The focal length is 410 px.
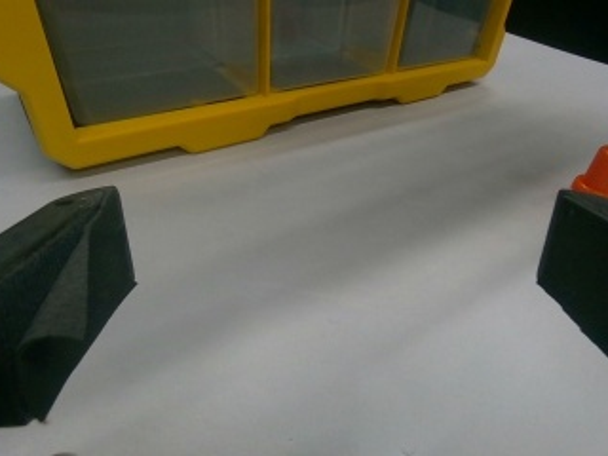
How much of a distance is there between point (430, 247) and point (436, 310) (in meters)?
0.042

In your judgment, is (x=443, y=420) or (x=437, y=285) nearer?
(x=443, y=420)

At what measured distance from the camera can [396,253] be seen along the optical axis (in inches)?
8.11

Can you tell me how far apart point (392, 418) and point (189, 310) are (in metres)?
0.088

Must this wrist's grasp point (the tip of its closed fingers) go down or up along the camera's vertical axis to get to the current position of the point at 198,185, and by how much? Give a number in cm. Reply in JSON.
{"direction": "up", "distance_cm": 2.0}

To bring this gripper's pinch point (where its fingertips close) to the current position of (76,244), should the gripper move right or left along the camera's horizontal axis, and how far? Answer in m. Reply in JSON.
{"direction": "left", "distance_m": 0.046}

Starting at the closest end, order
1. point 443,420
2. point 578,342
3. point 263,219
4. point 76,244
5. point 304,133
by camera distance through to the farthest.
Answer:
point 76,244 < point 443,420 < point 578,342 < point 263,219 < point 304,133

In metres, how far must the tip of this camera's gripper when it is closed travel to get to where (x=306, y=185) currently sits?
0.142

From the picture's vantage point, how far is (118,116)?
0.236 m

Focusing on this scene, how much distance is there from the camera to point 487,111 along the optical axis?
14.35 inches

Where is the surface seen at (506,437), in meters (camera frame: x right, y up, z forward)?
(0.068, -0.071, 0.136)

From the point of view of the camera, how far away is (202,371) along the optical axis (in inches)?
5.82

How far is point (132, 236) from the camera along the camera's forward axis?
201 millimetres

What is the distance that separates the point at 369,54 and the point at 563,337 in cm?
24.2

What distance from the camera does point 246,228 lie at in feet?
0.696

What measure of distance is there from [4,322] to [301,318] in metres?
0.123

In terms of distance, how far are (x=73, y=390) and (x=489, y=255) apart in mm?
191

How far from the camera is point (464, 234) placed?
0.729 feet

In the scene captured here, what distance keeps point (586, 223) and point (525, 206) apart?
0.193 meters

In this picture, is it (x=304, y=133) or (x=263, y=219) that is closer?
(x=263, y=219)

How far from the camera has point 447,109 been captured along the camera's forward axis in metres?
0.360

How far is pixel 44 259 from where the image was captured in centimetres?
6.3

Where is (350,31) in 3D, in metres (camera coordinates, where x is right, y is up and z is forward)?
(0.034, 0.143, 0.298)

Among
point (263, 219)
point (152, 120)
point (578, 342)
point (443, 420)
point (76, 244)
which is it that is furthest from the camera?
point (152, 120)

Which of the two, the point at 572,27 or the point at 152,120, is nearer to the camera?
the point at 152,120

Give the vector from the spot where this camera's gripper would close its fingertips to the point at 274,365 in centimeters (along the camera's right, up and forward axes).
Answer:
(-1.9, -5.5, 4.4)

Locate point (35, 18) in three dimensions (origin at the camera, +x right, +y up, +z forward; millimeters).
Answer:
(-119, 93, 184)
